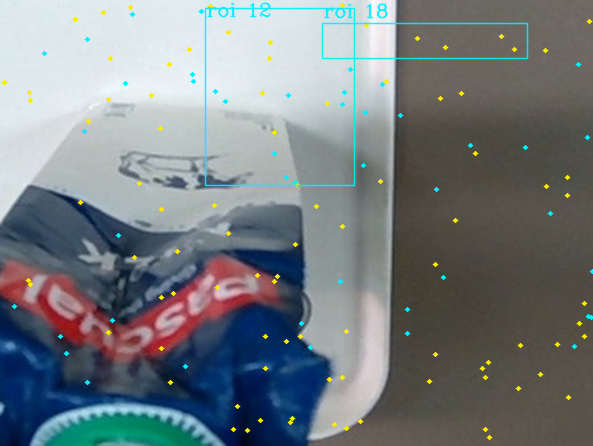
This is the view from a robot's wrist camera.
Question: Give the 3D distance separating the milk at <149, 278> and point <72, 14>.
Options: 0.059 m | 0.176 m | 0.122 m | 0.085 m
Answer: 0.176 m

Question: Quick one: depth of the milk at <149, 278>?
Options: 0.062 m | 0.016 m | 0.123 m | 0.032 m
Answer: 0.123 m

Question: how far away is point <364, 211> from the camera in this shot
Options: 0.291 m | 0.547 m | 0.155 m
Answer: 0.291 m

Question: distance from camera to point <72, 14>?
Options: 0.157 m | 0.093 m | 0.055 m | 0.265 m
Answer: 0.265 m

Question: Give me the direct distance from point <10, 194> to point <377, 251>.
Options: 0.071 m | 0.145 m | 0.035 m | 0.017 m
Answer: 0.145 m

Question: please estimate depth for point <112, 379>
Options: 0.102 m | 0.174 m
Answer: 0.102 m

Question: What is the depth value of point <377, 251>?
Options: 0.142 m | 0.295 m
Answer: 0.295 m

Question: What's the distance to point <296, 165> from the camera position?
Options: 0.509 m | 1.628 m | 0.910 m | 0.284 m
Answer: 0.284 m

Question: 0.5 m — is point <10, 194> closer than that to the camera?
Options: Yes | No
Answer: Yes

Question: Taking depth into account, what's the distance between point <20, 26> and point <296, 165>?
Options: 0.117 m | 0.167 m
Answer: 0.117 m

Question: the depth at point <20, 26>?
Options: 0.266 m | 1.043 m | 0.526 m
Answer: 0.266 m

